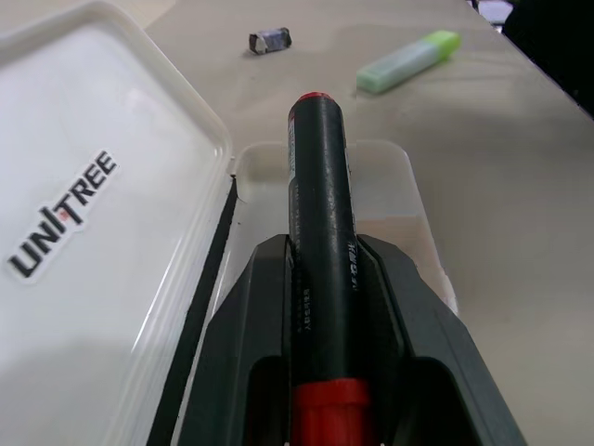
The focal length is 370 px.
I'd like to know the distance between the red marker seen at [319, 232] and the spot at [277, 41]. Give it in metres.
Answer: About 0.281 m
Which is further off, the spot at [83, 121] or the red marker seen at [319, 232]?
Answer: The spot at [83, 121]
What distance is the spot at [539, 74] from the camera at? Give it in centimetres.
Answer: About 26.0 cm
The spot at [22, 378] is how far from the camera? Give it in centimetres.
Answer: About 7.8 cm
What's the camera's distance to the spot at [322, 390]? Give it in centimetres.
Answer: About 6.6 cm
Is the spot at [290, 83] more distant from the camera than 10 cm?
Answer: Yes
